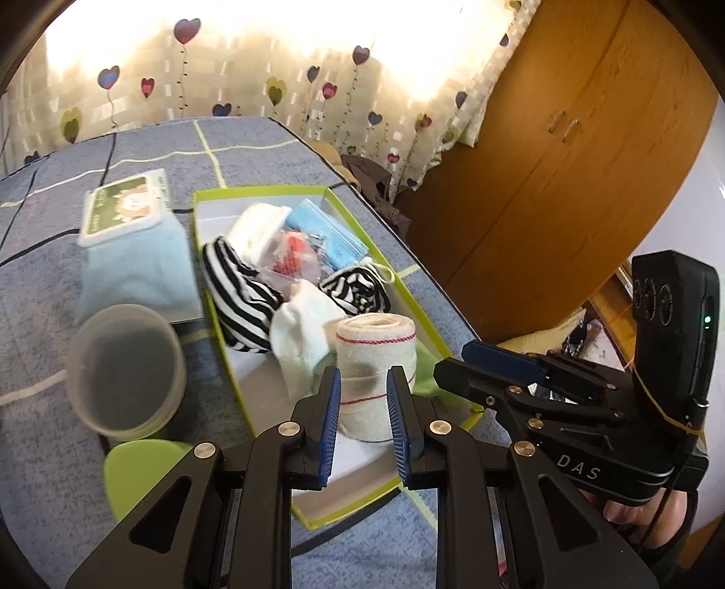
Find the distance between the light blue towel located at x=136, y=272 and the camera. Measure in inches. 4.9 inches
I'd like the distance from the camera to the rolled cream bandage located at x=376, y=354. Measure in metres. 0.138 metres
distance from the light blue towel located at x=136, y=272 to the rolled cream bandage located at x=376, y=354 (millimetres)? 148 millimetres
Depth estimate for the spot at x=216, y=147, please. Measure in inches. 13.4 inches
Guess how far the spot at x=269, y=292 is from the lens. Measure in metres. 0.190 metres
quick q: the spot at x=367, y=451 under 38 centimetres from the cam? yes
